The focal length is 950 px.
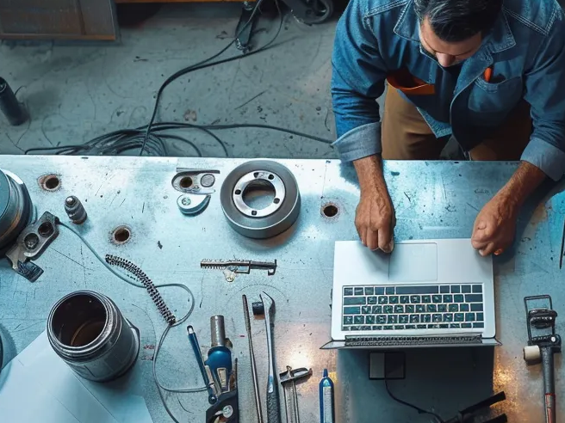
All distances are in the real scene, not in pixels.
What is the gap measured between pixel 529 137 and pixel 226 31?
5.02 ft

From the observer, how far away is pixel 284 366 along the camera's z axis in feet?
6.34

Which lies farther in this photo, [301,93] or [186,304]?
[301,93]

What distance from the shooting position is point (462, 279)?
1894 mm

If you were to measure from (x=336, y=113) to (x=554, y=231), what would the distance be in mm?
547

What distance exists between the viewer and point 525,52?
6.40 ft

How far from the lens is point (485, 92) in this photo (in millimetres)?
2063

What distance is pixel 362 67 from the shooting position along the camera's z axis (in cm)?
210

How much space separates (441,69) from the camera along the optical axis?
2.09 meters

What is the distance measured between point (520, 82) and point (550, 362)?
62 centimetres

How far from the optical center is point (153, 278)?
2.07 metres

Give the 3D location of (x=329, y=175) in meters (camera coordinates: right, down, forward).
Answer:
(0.11, -0.08, 2.13)

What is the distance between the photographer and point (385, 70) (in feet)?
7.05

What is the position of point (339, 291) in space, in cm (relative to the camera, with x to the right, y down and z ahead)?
(12, 16, 191)

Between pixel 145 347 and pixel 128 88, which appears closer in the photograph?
pixel 145 347

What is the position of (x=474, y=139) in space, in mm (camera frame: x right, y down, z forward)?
(485, -182, 2365)

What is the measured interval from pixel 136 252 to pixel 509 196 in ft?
2.62

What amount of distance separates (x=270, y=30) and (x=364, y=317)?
188 centimetres

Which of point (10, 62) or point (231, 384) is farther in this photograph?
point (10, 62)

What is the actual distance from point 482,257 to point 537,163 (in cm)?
24

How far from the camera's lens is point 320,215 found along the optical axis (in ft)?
6.84
